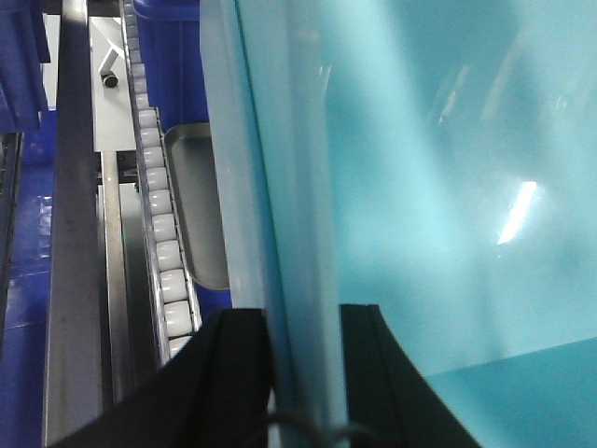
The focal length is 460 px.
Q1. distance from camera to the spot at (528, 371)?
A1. Somewhere near 230mm.

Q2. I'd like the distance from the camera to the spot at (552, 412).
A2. Its depth is about 219mm.

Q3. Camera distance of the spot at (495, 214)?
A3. Its depth is about 227mm.

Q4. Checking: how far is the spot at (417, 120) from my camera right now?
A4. Somewhere near 227mm.

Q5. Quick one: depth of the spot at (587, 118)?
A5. It's 231mm away.

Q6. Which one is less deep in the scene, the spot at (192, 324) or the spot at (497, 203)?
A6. The spot at (497, 203) is in front.

